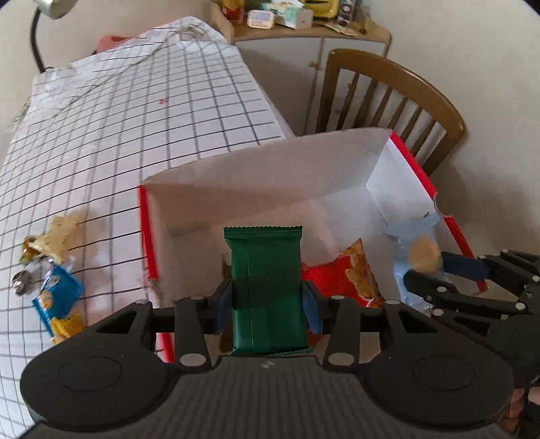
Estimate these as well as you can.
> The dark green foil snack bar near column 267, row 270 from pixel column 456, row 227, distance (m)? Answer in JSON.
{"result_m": 0.20}
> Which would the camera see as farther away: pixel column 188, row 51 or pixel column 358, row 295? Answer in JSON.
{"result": "pixel column 188, row 51"}
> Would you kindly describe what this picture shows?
A black gripper is over an open white box with red edges that holds a few packets, on a table with a patterned cloth, with more small items to the left and a wooden chair behind.
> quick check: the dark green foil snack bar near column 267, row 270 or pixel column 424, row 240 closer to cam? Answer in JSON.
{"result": "dark green foil snack bar near column 267, row 270"}
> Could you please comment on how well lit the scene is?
The scene is brightly and fairly evenly lit, so most things are easy to see.
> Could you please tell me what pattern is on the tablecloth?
The tablecloth is white with a grid of dark lines and a decorative patterned border.
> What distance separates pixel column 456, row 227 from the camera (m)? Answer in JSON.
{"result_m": 0.20}
